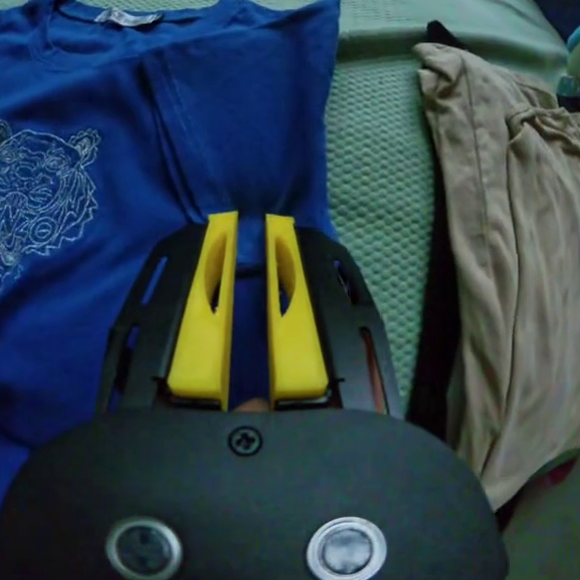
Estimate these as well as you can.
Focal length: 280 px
Q1. Give me the range from the camera to the point at (190, 121). In centimeters, please. Number only.
A1. 17.4

Q2. Give me the range from the camera to the point at (16, 113). In centimeters, please. Number only.
A2. 13.9

Q3. Give me the range from the camera to the point at (40, 280). In centimeters, please. Number only.
A3. 15.1

Q4. Give me the range from the camera to the point at (208, 32). In centimeters, please. Number only.
A4. 17.8

